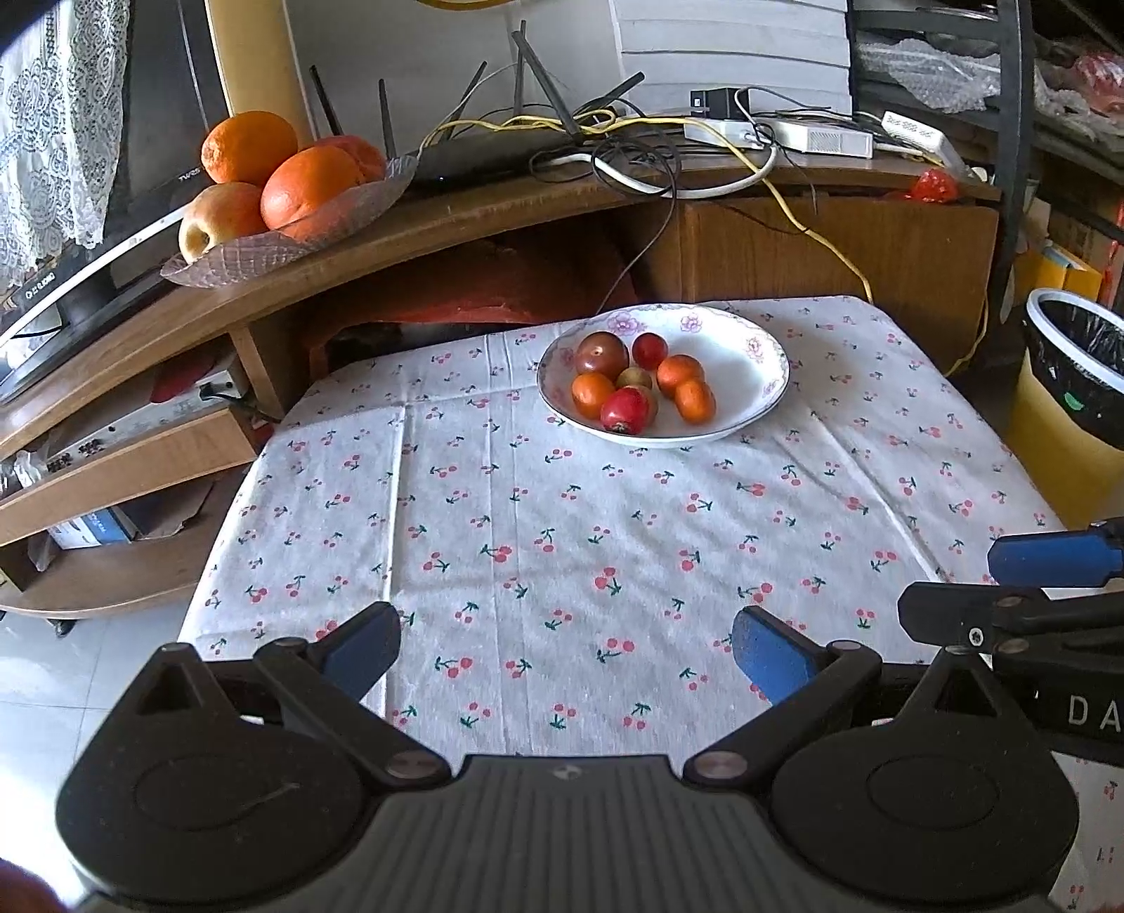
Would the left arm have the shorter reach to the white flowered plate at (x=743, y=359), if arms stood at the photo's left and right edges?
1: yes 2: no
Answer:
2
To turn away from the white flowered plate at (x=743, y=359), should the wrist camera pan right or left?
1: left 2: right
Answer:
1
